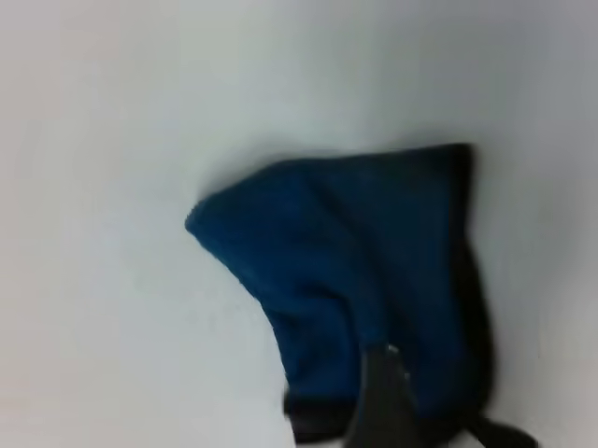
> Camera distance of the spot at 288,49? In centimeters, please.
Maybe 18.8 centimeters.
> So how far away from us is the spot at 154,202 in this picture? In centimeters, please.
20.6 centimeters from the camera.
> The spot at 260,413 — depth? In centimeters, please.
Somewhere near 23.1 centimeters.
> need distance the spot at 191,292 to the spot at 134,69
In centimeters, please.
I get 8.3 centimeters.
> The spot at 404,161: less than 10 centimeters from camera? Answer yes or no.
no
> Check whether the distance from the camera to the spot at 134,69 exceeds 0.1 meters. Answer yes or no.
yes
